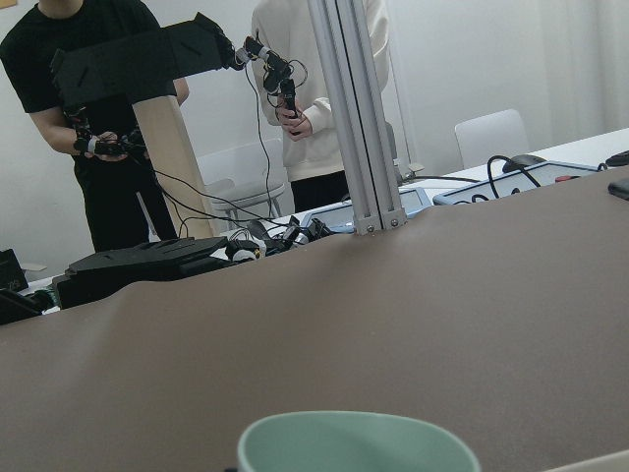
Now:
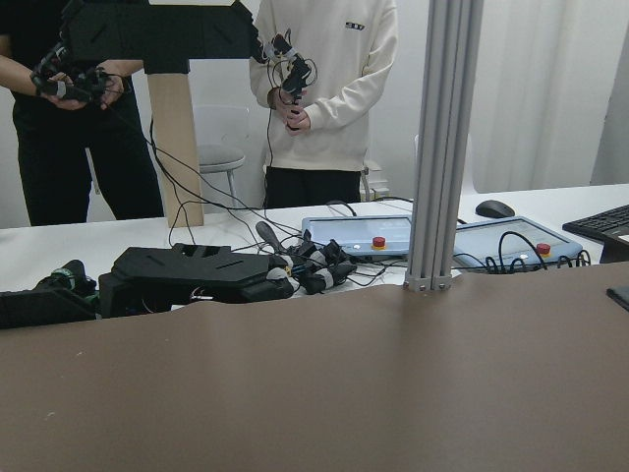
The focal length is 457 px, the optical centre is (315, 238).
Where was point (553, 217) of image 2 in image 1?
[595, 156]
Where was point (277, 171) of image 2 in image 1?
[299, 184]
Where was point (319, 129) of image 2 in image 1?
[325, 129]
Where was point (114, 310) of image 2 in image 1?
[63, 305]
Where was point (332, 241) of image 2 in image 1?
[315, 220]
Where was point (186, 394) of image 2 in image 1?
[70, 360]
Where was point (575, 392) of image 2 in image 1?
[519, 291]
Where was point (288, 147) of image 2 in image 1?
[301, 156]
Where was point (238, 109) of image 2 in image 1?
[273, 142]
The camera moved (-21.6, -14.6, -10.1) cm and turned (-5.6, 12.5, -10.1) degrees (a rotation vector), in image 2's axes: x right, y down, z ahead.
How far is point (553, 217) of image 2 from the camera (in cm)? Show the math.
Same point in image 1: (595, 156)
Lens distortion: small
Without the rotation = (595, 156) rotated by (5.6, -12.5, 10.1) degrees = (488, 158)
Parallax in x = 488 - 553 = -65 px
Pixels from centre = 488 - 315 = 173 px
Depth = (focal length * move right - pixels from centre * move ahead) / parallax = (457 * (-21.6) - 173 * (-10.1)) / (-65) = (-9871.2 - (-1747.3)) / (-65) = -8123.9 / (-65) = 125.0 cm
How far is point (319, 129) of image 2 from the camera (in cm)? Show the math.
Same point in image 1: (325, 129)
Lens distortion: small
Without the rotation = (325, 129) rotated by (5.6, -12.5, 10.1) degrees = (248, 73)
Parallax in x = 248 - 319 = -71 px
Pixels from centre = 248 - 315 = -67 px
Depth = (focal length * move right - pixels from centre * move ahead) / parallax = (457 * (-21.6) - (-67) * (-10.1)) / (-71) = (-9871.2 - 676.7) / (-71) = -10547.9 / (-71) = 148.6 cm
